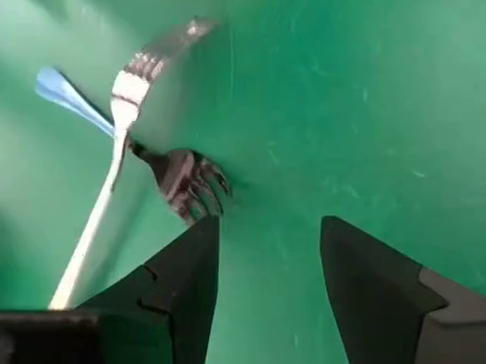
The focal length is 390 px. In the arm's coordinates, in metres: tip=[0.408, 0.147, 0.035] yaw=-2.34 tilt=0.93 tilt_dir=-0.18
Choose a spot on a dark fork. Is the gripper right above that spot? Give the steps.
Dark fork: at (189, 175)
Going straight down, the gripper lands at: (319, 249)
Gap right in the picture ≈ -0.051 m
Gap up in the picture ≈ 0.034 m
Picture right, in the arm's axes = (cos(yaw), sin(yaw)) = (cos(-2.34), sin(-2.34)) = (-0.696, -0.718)
Picture up, in the arm's axes = (-sin(yaw), cos(yaw)) = (0.718, -0.696)
Move = gap right × picture right + gap up × picture up = -0.051 × (-0.696, -0.718) + 0.034 × (0.718, -0.696) = (0.060, 0.013) m
New position = tip + move = (0.408, 0.147) + (0.060, 0.013) = (0.468, 0.160) m
Distance to move = √(0.060² + 0.013²) = 0.061 m
Lined up (within 0.02 m)? 0.061 ≥ 0.02, so no
